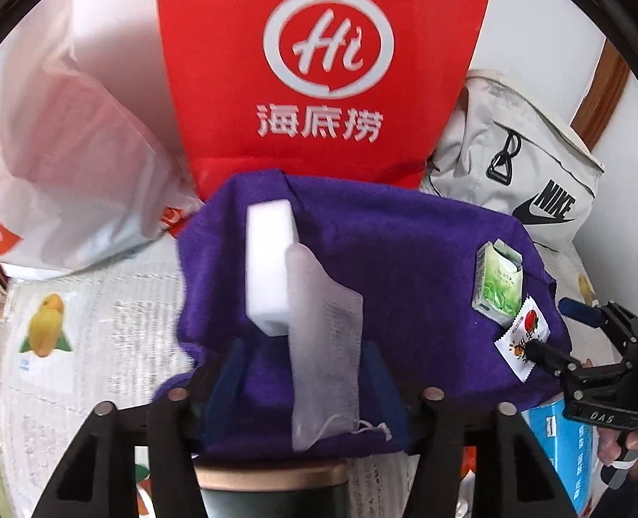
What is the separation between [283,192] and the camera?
215mm

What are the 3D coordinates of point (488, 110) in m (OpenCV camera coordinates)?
(0.188, -0.165, 0.213)

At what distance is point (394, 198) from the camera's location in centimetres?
24.0

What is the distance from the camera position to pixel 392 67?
0.148m

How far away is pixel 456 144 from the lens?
0.251m

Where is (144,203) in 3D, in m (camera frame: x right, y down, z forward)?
(-0.146, -0.050, 0.187)

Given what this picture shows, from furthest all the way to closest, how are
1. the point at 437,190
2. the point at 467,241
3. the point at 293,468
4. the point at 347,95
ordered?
1. the point at 437,190
2. the point at 467,241
3. the point at 347,95
4. the point at 293,468

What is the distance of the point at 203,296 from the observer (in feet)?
0.514

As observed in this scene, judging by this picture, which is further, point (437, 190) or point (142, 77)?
point (437, 190)

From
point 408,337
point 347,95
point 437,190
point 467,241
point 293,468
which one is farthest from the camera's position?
point 437,190

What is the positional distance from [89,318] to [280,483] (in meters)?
0.203

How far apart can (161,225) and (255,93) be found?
143 mm

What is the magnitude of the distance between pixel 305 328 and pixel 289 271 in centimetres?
3.0

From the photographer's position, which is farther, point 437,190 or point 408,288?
point 437,190

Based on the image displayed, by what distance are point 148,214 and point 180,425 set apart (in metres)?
0.195

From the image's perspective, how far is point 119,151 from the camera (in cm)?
14.5

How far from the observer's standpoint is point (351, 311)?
7.31 inches

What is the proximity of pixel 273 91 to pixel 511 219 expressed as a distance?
288 millimetres

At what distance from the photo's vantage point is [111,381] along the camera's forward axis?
0.140 metres

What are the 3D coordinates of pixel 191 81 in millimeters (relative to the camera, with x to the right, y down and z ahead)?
(-87, -128, 141)

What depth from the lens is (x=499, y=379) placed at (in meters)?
0.183

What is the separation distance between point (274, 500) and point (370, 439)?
66 millimetres

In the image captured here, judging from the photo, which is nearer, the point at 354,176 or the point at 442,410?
the point at 442,410
